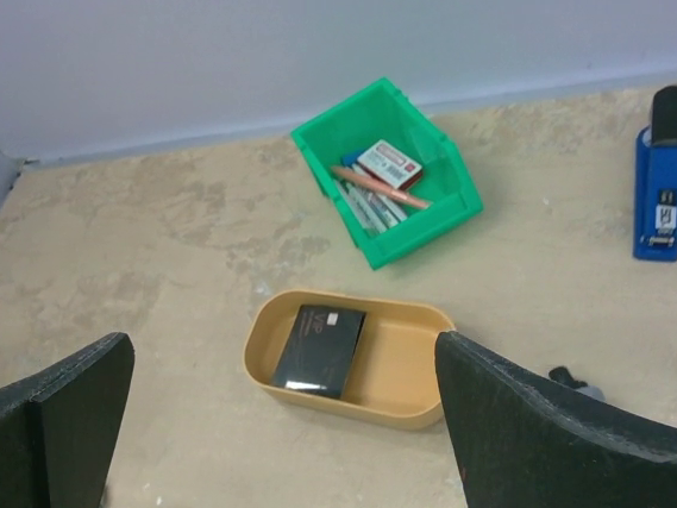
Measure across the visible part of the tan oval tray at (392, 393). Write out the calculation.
Physical span: about 10.8 cm
Opposite edges: (339, 414), (355, 297)
Apparent span = sqrt((355 - 339)^2 + (414 - 297)^2) = 118 px
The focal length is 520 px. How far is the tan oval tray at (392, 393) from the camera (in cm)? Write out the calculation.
Distance from the camera = focal length * physical span / apparent span = 520 * 10.8 / 118 = 47.6 cm
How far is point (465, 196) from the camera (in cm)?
47.8
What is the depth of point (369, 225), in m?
0.539
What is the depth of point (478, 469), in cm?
11.6
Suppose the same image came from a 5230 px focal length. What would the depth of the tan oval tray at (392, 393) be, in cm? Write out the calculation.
Distance from the camera = focal length * physical span / apparent span = 5230 * 10.8 / 118 = 478.7 cm
